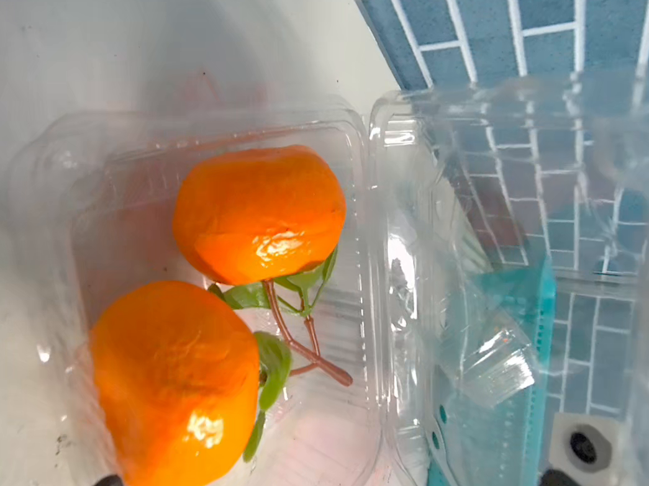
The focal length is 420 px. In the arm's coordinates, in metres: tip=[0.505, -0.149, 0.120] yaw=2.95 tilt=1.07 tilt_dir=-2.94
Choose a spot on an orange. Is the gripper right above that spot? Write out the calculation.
Orange: pixel (173, 348)
Spot straight below the gripper: (203, 425)
Error right in the picture ≈ -0.002 m
Error up in the picture ≈ 0.020 m
Picture right, in the arm's axes = (cos(yaw), sin(yaw)) = (cos(2.95), sin(2.95)) = (-0.982, 0.190)
Picture up, in the arm's axes = (-sin(yaw), cos(yaw)) = (-0.190, -0.982)
Move = error right * picture right + error up * picture up = -0.002 * (-0.982, 0.190) + 0.020 * (-0.190, -0.982) = (-0.002, -0.020) m
Target = tip + move = (0.505, -0.149) + (-0.002, -0.020) = (0.503, -0.169) m
Length of the move = sqrt((-0.002)^2 + (-0.020)^2) = 0.02010 m
Lined up (within 0.02 m)? 0.02010 >= 0.02, so no
